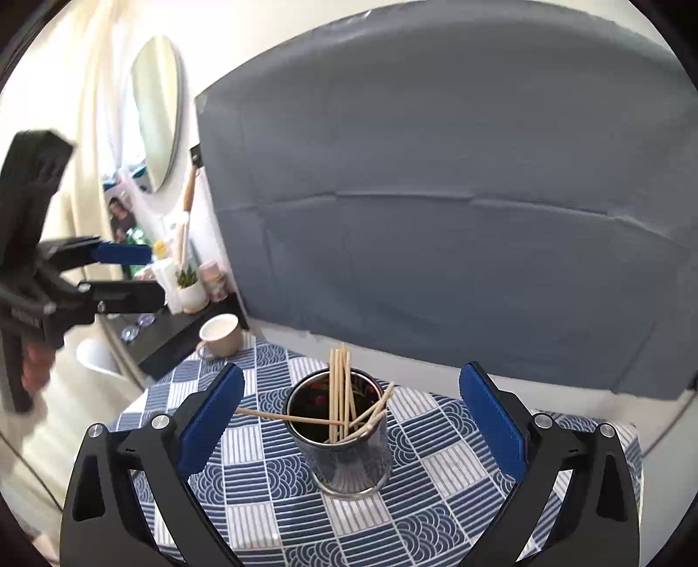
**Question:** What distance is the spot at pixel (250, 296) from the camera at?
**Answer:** 680 mm.

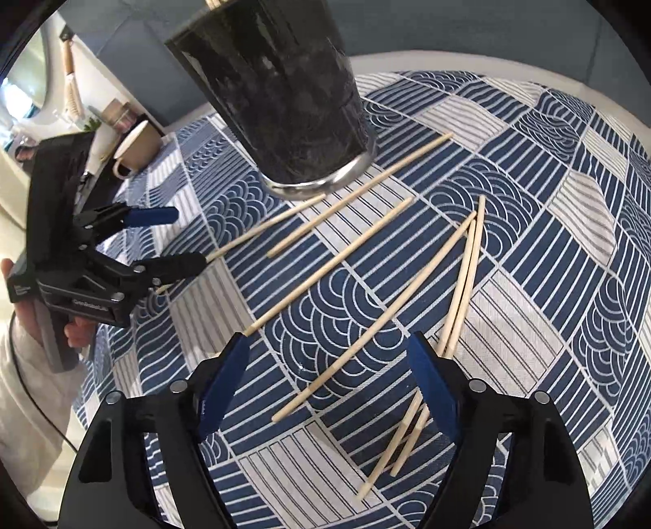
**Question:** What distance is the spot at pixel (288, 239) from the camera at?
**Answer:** 184 mm.

